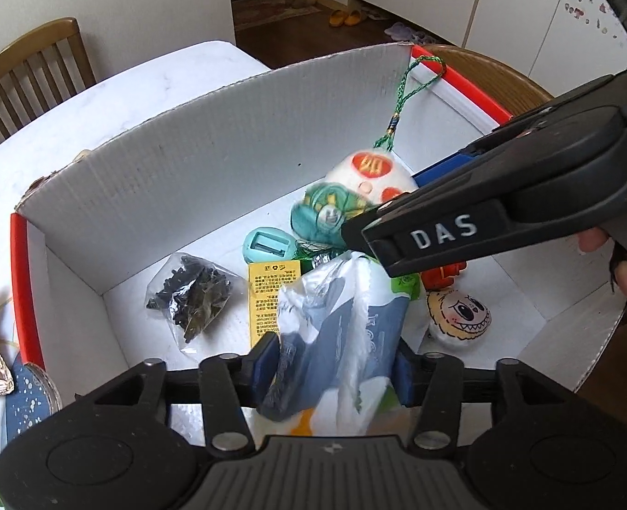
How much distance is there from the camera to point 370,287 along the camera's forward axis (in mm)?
129

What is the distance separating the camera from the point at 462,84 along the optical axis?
0.602 feet

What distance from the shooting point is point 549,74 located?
1163 millimetres

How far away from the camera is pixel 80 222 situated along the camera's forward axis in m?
0.170

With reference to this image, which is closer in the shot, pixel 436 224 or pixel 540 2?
pixel 436 224

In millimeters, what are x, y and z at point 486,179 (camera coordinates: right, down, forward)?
(41, -18, 74)

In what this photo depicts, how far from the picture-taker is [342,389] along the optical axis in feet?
0.374

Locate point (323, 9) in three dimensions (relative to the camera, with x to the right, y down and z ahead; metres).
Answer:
(0.048, -1.868, 2.149)

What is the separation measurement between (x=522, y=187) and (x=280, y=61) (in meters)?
1.990

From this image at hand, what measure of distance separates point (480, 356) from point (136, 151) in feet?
0.799

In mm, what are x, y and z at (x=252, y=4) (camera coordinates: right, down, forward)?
(-512, -1970, 2171)

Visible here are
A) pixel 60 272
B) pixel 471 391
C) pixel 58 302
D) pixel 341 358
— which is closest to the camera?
pixel 471 391

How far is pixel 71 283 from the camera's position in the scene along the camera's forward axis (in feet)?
0.580

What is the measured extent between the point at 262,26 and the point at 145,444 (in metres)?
2.548

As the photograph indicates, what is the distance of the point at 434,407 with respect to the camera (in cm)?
6.9

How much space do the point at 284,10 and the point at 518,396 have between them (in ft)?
9.106

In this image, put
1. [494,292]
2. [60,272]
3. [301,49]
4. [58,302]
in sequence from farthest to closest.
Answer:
[301,49] → [494,292] → [60,272] → [58,302]

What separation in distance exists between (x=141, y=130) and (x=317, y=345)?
5.47 inches

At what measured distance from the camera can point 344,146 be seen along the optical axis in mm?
260

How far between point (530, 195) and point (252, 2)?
117.32 inches

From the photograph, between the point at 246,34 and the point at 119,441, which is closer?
the point at 119,441

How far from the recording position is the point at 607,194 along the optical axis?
0.174 ft

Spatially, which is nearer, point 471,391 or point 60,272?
point 471,391
